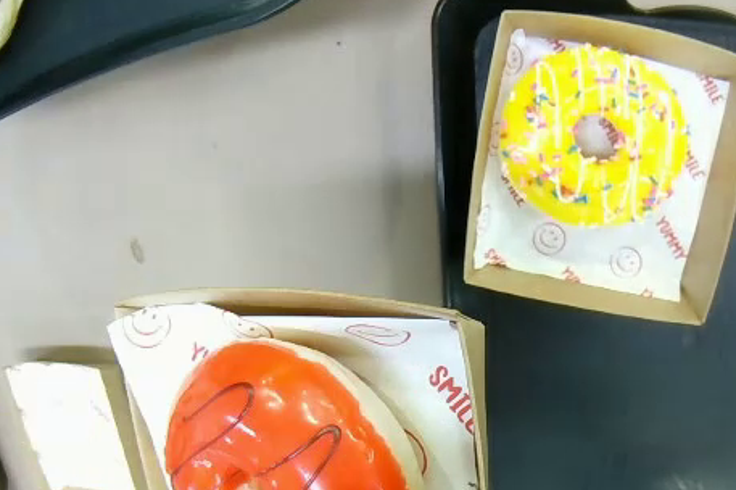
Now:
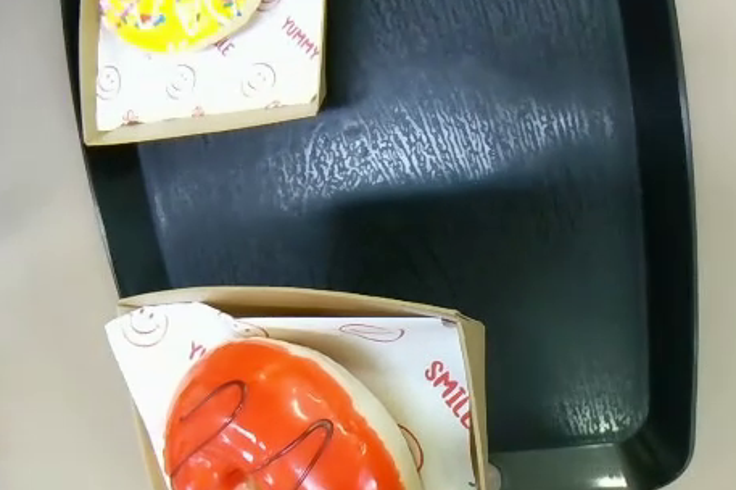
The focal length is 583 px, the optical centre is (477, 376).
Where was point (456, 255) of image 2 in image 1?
[734, 416]
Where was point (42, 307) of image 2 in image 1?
hidden
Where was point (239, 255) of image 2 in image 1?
[566, 390]
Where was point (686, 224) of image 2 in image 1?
out of view
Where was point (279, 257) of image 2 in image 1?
[602, 397]
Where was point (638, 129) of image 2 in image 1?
out of view
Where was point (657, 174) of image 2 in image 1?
out of view
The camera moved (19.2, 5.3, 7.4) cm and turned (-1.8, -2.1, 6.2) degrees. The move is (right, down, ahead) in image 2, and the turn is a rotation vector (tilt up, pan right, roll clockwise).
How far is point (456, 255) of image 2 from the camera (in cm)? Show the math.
Match in image 1: (734, 416)
Lens distortion: too large to triangulate
Depth by eye: about 27.5 cm
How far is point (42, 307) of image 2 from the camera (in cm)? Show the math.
Match in image 1: hidden, so can't triangulate
Depth by eye: about 31.2 cm
